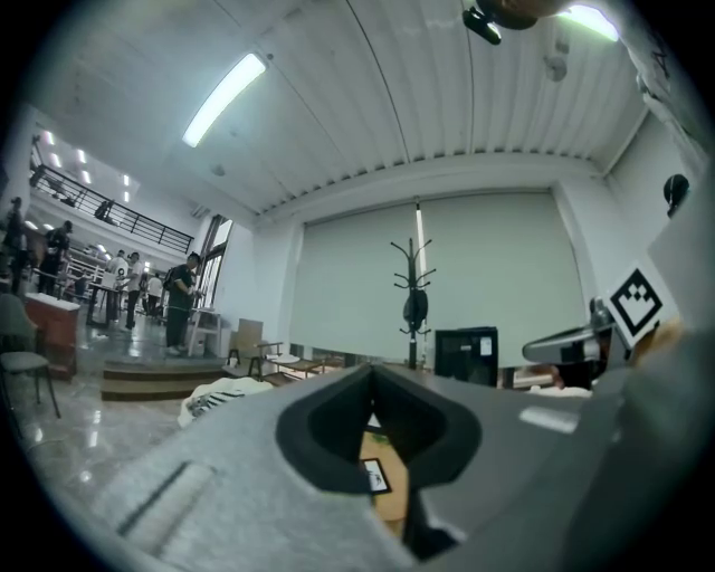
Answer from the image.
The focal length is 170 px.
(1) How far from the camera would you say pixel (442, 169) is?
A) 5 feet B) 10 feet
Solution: A) 5 feet
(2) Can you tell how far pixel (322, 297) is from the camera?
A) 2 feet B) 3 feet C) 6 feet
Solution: C) 6 feet
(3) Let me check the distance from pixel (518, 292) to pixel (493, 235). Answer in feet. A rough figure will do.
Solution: 2 feet
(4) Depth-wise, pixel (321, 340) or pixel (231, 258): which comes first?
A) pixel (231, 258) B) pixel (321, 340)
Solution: B) pixel (321, 340)
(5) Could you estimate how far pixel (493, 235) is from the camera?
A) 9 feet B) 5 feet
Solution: B) 5 feet
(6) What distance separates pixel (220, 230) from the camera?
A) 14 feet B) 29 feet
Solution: A) 14 feet
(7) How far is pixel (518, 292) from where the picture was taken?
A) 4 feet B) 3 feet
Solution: A) 4 feet
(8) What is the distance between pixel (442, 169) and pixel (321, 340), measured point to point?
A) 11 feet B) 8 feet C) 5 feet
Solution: B) 8 feet
